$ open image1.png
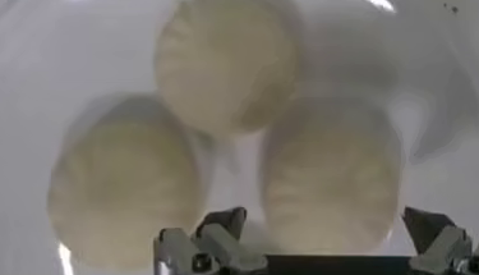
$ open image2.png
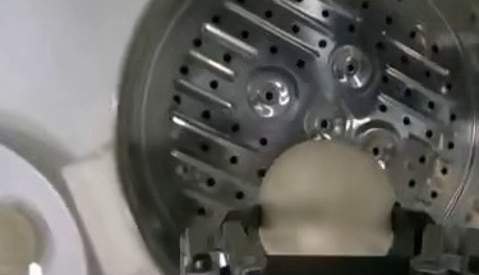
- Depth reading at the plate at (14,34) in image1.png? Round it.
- 0.25 m
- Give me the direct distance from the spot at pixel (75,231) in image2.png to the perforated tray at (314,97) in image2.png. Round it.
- 0.28 m
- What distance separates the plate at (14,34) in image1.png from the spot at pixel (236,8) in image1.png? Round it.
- 0.12 m
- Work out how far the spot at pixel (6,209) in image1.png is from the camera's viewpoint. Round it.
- 0.26 m
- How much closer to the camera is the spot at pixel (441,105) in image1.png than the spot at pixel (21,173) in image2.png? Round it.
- 0.21 m
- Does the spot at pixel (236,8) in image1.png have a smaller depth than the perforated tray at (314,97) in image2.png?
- yes
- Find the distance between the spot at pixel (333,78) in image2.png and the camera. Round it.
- 0.34 m
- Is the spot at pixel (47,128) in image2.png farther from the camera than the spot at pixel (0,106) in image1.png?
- yes
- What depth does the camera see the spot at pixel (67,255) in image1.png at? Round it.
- 0.27 m
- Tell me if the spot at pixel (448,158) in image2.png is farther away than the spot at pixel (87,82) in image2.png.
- no
